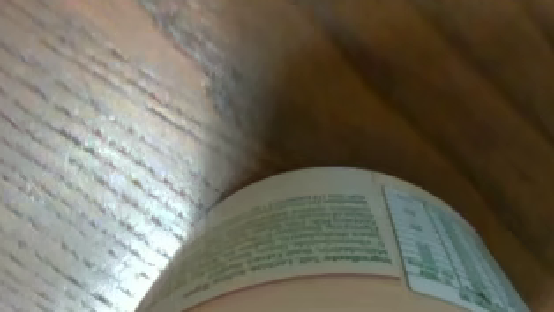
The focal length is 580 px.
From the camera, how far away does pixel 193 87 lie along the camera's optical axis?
0.347 ft

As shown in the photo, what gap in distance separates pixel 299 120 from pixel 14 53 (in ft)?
0.171

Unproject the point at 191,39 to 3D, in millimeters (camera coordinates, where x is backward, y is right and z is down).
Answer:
(-103, -15, -20)

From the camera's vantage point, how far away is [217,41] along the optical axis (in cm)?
10.3

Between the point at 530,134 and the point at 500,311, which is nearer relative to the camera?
the point at 500,311

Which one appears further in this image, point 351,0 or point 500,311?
point 351,0

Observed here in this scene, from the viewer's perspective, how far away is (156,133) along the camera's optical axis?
0.109m

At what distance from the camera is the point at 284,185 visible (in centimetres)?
9.9

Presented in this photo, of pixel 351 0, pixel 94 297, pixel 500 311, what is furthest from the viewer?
pixel 94 297

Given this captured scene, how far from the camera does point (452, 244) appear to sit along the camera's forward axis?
0.084 metres

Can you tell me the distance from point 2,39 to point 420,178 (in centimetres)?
7.9

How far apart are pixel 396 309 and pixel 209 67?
0.060 meters

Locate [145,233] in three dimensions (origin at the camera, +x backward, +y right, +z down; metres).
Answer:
(-0.114, -0.026, 0.015)

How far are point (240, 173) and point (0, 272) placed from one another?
2.17 inches

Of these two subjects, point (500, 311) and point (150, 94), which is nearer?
point (500, 311)

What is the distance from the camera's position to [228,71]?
104 millimetres

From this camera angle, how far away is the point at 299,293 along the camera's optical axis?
6.4 centimetres

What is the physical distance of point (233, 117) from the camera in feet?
0.348

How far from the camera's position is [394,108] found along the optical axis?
0.103 meters

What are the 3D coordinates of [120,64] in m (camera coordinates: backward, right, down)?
(-0.106, -0.028, -0.016)

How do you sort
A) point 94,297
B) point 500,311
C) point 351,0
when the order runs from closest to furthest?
point 500,311 < point 351,0 < point 94,297

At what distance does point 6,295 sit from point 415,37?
0.317 ft

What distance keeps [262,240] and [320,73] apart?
37 millimetres
